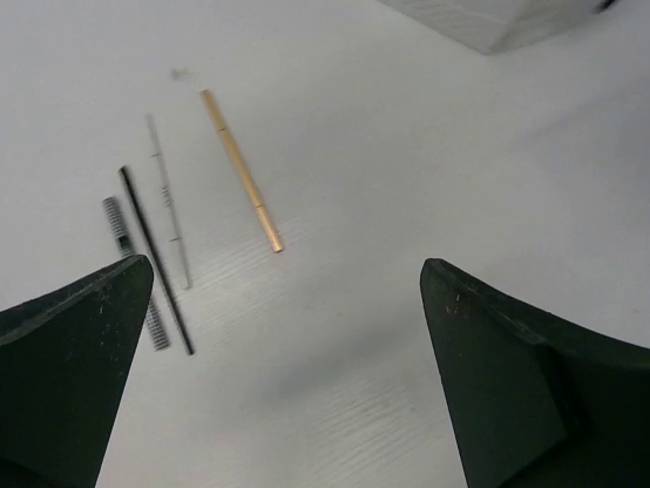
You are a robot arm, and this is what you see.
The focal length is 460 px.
### is the robot hand on the right or left of the tan pencil seen at (243, 169) in this shot? Return JSON.
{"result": "right"}

### Which side of the frame should the grey pencil seen at (168, 201) be slid toward to align with the gripper? Return JSON.
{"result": "right"}

